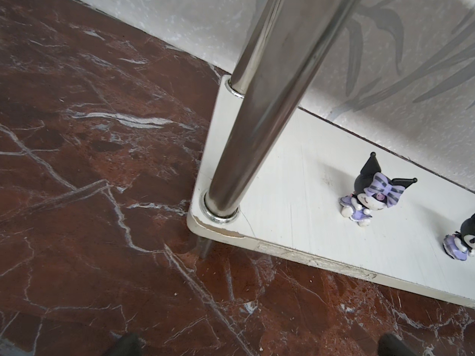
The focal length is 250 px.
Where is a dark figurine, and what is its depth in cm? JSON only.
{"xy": [378, 191], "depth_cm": 21.9}
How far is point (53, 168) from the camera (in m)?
0.221
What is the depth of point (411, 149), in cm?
59.2
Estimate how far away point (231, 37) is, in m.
0.431
